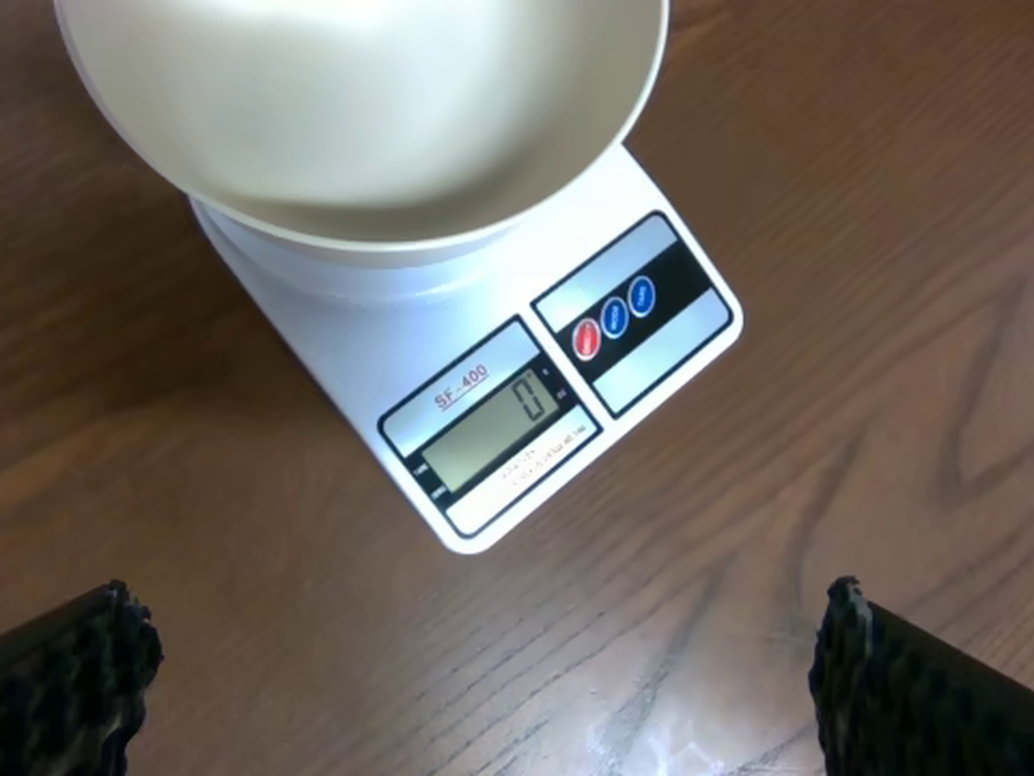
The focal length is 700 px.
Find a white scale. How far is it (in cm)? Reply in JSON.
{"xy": [496, 356], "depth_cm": 26.2}
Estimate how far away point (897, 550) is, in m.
0.291
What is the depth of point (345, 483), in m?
0.267
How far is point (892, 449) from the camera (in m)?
0.299
